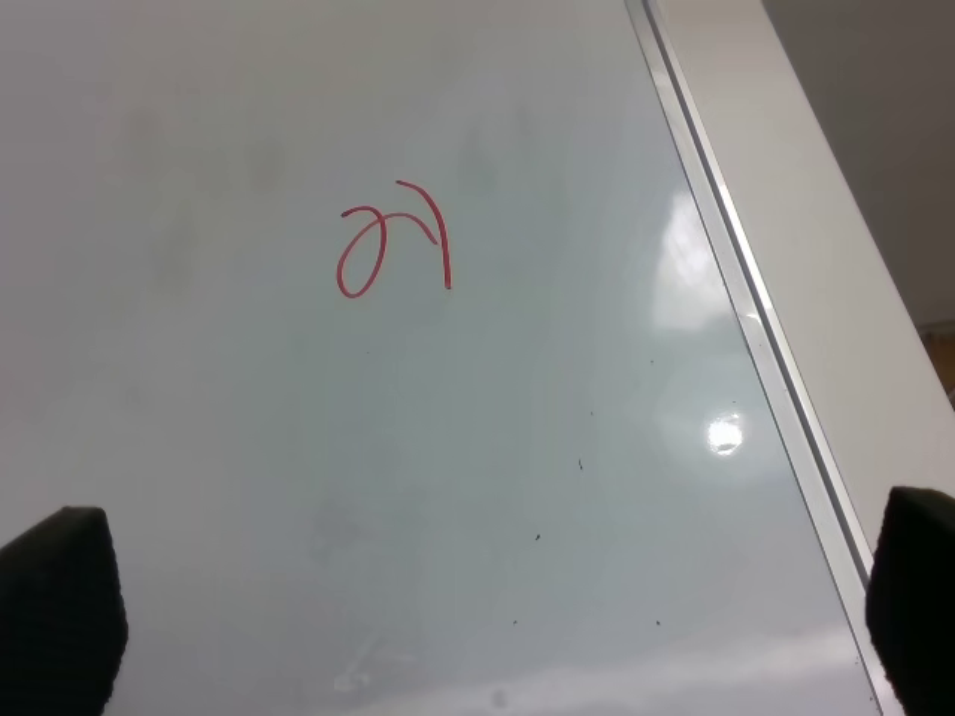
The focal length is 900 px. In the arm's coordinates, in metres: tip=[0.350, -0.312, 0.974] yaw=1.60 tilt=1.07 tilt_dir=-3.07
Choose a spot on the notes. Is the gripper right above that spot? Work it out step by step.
Notes: pixel (384, 236)
Spot straight below the gripper: below the image
Offset right in the image ≈ -0.065 m
Offset up in the image ≈ 0.288 m
Image right, in the arm's axes = (cos(yaw), sin(yaw)) = (cos(1.60), sin(1.60)) = (-0.029, 1.000)
Image up, in the arm's axes = (-sin(yaw), cos(yaw)) = (-1.000, -0.029)
Move = offset right × image right + offset up × image up = -0.065 × (-0.029, 1.000) + 0.288 × (-1.000, -0.029) = (-0.286, -0.073) m
Target = tip + move = (0.350, -0.312) + (-0.286, -0.073) = (0.064, -0.385) m
Length of the move = √((-0.286)² + (-0.073)²) = 0.295 m
Lined up (within 0.02 m)? 0.295 ≥ 0.02, so no
